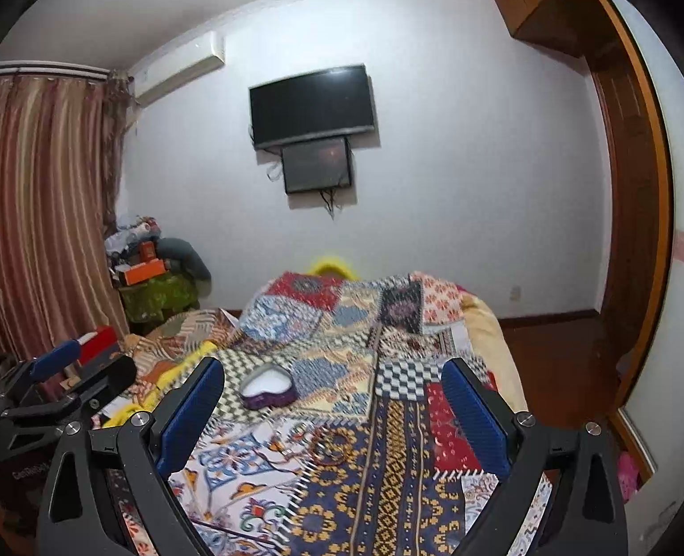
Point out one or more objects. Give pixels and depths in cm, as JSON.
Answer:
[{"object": "box", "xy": [269, 387], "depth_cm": 44.4}]

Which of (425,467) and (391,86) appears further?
(391,86)

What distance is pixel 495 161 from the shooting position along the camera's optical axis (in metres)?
1.348

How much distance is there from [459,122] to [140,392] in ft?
6.499

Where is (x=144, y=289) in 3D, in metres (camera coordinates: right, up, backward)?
(-1.258, -0.064, -1.426)

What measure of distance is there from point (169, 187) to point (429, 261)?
6.266 ft

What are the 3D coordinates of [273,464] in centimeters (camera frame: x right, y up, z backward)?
(-8.0, -22.3, -26.7)

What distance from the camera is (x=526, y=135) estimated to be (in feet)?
4.106

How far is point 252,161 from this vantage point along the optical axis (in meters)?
1.569

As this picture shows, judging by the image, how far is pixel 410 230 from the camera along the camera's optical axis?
1566mm

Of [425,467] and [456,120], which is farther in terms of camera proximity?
[456,120]

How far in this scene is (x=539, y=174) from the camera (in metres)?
1.309

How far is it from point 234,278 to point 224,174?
0.727m

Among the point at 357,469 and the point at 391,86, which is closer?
the point at 357,469

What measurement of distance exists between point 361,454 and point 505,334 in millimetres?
1686

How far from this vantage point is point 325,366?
51.9 cm

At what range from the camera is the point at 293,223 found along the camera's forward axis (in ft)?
5.437

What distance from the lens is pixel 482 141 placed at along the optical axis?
4.355 feet
